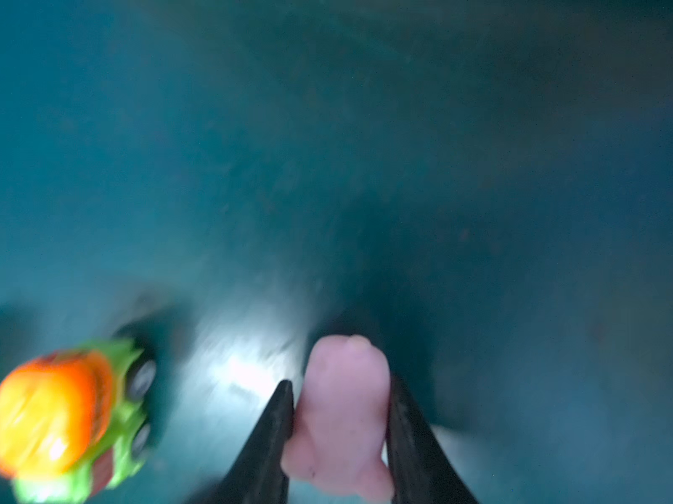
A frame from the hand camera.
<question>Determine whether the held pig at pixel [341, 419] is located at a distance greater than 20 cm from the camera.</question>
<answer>no</answer>
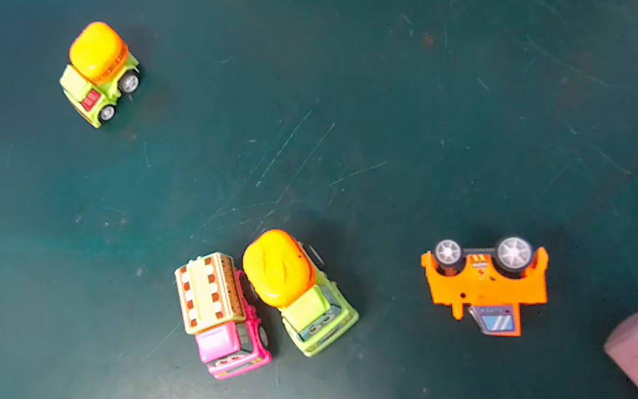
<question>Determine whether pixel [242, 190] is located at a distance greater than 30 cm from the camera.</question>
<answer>no</answer>
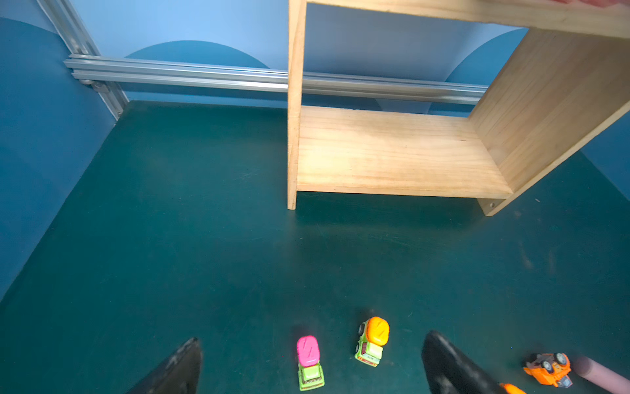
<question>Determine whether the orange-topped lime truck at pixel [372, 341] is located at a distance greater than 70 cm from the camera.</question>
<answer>no</answer>
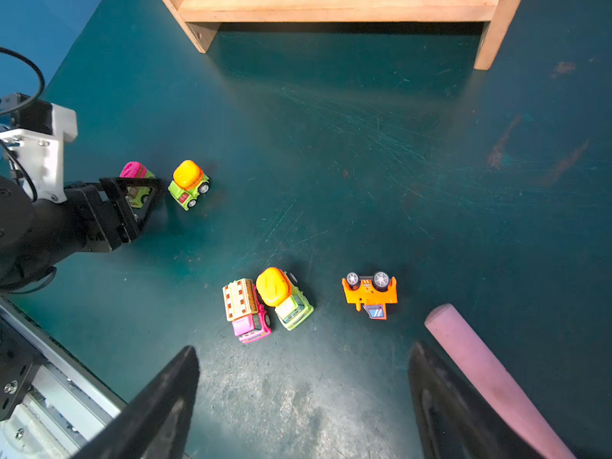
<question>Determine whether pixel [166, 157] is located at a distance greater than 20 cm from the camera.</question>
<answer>yes</answer>
